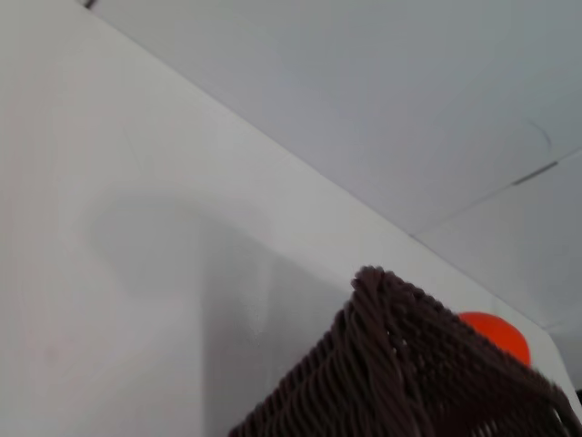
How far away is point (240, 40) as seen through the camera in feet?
1.312

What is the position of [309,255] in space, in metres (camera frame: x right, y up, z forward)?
(0.019, -0.027, 0.425)

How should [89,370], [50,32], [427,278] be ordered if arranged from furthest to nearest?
[427,278] > [50,32] > [89,370]

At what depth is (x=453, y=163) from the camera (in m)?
0.521

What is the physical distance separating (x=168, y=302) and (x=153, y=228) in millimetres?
45

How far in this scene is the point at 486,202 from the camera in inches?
22.55

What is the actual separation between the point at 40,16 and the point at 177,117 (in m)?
0.103

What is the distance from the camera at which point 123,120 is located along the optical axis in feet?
1.132

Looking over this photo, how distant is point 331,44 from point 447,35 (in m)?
0.085

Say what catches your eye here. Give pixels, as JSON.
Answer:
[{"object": "orange", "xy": [497, 335]}, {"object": "basket", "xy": [409, 377]}]

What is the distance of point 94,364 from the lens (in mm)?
246

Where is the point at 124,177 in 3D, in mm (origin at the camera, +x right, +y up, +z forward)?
(-92, 25, 318)

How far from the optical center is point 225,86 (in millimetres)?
432

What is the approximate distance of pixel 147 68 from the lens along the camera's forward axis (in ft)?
1.298

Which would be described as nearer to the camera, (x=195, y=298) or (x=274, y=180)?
(x=195, y=298)

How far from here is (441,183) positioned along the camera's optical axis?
0.543m

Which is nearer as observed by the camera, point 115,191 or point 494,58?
point 115,191

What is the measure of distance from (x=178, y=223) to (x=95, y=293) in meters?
0.079
